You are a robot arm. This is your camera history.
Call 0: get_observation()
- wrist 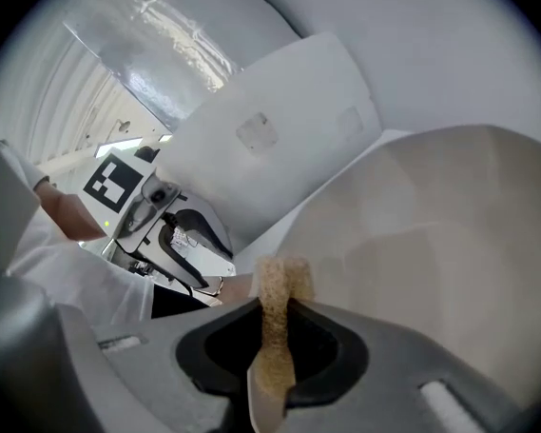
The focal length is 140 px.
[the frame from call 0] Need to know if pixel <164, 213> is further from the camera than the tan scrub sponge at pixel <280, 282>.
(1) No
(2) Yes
2
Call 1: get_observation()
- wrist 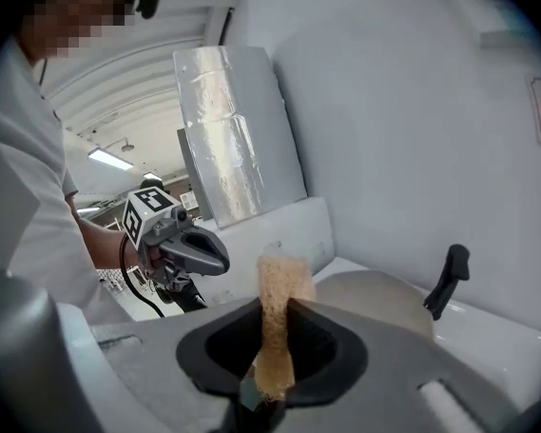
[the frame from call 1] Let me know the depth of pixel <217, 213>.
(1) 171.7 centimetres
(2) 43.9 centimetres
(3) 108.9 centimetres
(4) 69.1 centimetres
2
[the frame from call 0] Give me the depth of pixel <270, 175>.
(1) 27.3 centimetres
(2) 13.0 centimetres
1
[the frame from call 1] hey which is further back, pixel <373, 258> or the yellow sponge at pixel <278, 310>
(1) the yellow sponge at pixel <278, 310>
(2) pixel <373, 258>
2
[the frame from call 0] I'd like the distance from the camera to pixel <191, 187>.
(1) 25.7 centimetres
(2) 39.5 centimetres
1
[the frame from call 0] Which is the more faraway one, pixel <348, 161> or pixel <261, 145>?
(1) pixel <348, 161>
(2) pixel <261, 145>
1
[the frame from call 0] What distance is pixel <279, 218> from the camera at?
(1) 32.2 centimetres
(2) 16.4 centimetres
1
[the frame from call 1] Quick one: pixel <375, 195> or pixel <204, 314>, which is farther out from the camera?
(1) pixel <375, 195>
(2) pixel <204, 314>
1
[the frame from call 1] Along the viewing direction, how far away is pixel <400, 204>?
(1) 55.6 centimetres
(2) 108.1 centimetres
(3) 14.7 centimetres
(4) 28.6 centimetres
4
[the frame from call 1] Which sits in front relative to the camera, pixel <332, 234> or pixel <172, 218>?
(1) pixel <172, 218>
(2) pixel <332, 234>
1
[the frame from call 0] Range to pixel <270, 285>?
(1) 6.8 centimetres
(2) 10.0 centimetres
2
